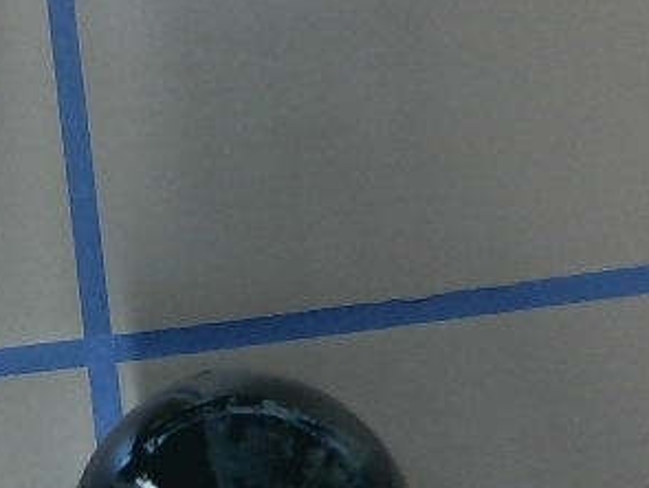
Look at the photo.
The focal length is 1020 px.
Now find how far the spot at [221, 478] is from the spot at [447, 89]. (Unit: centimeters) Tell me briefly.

Somewhere around 22.8 centimeters.

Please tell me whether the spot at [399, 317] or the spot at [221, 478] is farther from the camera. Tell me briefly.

the spot at [399, 317]

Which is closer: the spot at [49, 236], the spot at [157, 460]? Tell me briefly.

Should be the spot at [157, 460].

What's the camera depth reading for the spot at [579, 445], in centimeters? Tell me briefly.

Maybe 36.9 centimeters.

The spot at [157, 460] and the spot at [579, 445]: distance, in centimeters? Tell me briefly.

Roughly 22.0 centimeters.

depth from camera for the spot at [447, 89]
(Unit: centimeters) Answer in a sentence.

It's about 37.6 centimeters away.

